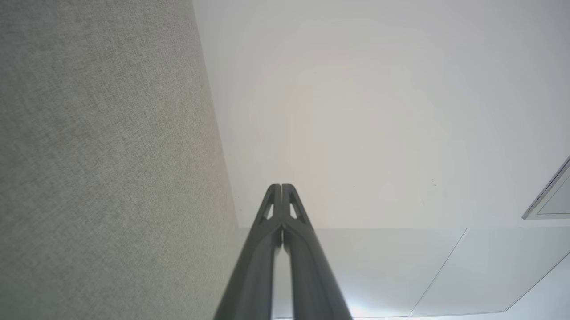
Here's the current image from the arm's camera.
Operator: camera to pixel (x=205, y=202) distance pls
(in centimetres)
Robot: 32.0 centimetres
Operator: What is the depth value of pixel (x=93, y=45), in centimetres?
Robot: 14.2 centimetres
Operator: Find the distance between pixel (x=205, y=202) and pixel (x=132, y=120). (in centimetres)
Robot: 17.4 centimetres
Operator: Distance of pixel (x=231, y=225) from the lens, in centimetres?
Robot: 46.1 centimetres
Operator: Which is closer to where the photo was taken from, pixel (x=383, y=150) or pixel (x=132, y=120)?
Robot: Pixel (x=132, y=120)
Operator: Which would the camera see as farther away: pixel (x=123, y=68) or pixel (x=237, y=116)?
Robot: Pixel (x=237, y=116)
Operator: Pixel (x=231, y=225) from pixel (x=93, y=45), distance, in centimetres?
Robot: 39.0 centimetres
